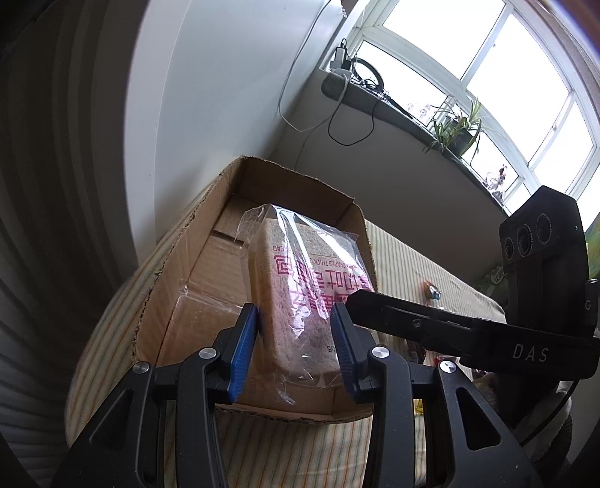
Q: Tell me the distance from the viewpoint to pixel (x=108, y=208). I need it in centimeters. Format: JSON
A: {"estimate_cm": 13.2}
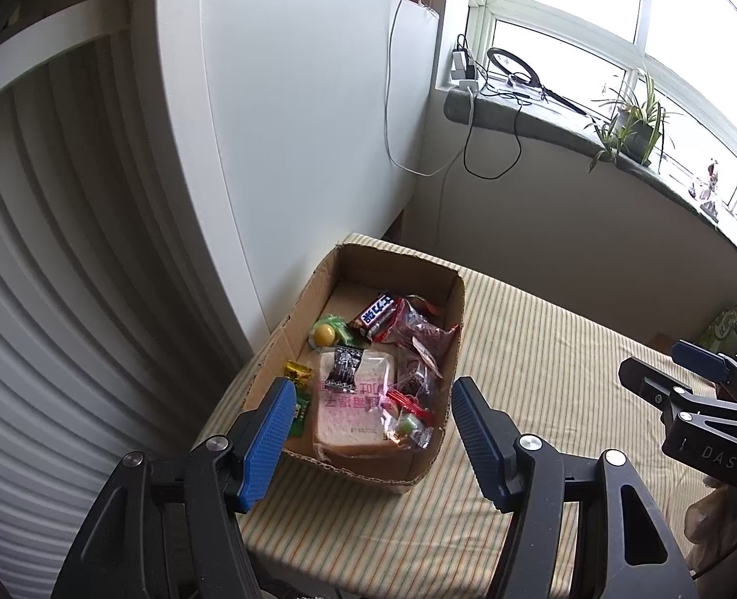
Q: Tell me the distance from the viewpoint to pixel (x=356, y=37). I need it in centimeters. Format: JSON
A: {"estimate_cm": 27.6}
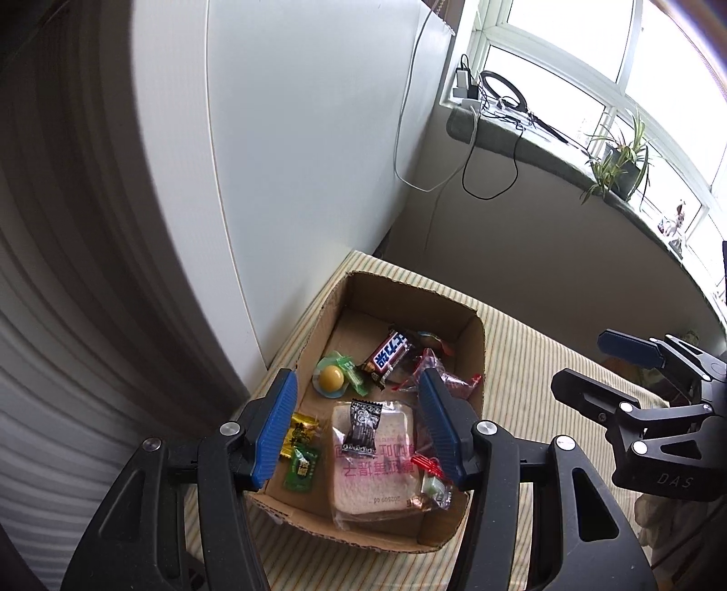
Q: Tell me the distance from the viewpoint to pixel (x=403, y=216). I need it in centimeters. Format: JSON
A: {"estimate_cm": 77.1}
